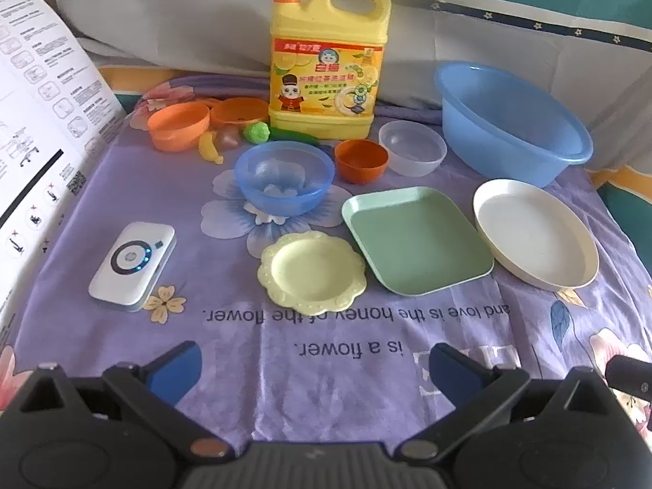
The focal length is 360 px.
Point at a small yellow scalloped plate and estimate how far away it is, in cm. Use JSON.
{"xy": [311, 272], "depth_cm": 33.2}
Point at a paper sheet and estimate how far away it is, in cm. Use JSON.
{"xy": [61, 111], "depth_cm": 42.2}
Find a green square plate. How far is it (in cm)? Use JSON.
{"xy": [418, 241], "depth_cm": 36.8}
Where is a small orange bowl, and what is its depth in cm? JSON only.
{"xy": [356, 153], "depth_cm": 43.8}
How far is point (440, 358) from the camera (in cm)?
12.6
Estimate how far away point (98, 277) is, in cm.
29.3
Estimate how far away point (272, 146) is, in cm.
39.5
